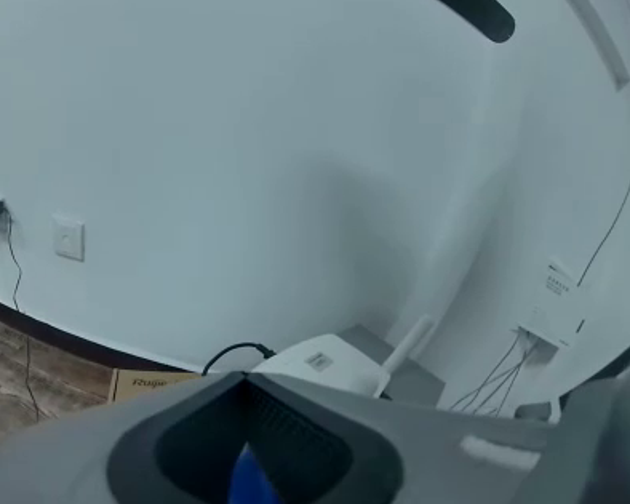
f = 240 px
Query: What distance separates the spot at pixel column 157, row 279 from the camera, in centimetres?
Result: Maybe 43.6cm.
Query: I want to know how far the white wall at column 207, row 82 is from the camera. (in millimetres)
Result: Approximately 345mm.
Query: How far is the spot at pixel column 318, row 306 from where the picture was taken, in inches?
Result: I'd say 22.4in.
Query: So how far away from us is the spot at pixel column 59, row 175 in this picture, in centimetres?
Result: Looks like 29.8cm.
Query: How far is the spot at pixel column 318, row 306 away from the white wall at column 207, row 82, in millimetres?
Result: Around 520mm.
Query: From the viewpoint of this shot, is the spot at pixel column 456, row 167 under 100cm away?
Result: yes
